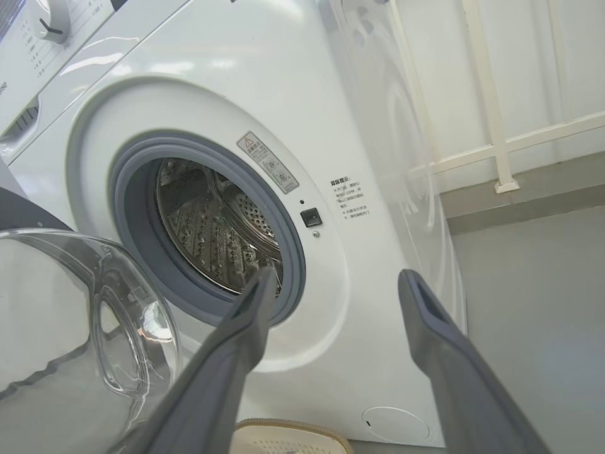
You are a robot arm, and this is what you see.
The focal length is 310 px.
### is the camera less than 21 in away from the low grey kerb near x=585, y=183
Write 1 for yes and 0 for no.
0

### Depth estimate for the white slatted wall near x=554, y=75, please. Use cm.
I'd estimate 83.9 cm.

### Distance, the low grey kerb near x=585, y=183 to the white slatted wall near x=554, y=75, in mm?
Approximately 335 mm.

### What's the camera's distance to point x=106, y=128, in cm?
It's about 41.7 cm away.

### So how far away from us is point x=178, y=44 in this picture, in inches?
12.0 in from the camera.

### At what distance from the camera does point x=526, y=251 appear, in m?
Close to 0.785 m.

